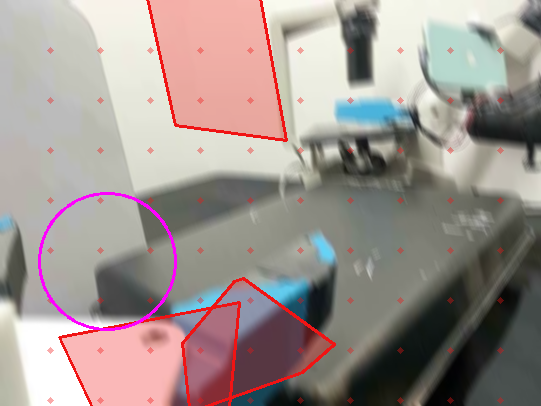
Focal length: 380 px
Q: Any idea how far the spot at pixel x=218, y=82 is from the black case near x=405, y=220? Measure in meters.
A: 0.895
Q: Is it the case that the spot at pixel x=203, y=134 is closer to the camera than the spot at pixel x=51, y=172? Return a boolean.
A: false
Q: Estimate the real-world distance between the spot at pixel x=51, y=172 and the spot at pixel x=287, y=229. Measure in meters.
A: 0.212
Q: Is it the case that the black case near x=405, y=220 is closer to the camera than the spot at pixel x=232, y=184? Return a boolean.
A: true
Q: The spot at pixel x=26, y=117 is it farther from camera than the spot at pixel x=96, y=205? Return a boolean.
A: false
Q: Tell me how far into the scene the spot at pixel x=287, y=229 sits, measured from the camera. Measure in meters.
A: 0.357
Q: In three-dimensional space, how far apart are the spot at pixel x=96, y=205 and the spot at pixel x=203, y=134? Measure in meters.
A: 0.874
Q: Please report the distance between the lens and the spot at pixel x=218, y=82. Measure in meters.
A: 1.110
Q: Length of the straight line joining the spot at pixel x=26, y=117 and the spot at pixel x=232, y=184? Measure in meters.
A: 0.711
